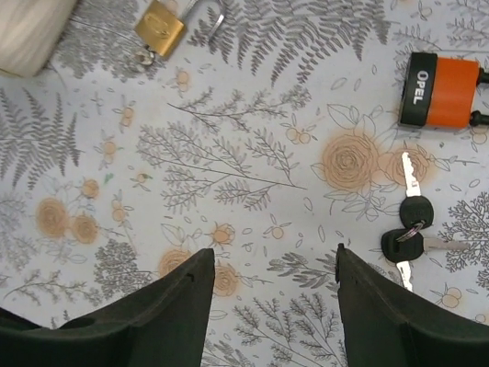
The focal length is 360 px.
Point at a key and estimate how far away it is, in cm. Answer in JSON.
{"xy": [417, 212], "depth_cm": 24.9}
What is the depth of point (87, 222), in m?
0.337
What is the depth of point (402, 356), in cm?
7.1
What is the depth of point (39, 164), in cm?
34.9
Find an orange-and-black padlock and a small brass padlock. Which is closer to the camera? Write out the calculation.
Orange-and-black padlock: pixel (439, 86), depth ≈ 22.2 cm
Small brass padlock: pixel (160, 28), depth ≈ 28.8 cm
Comparison: 22.2 < 28.8
Answer: orange-and-black padlock
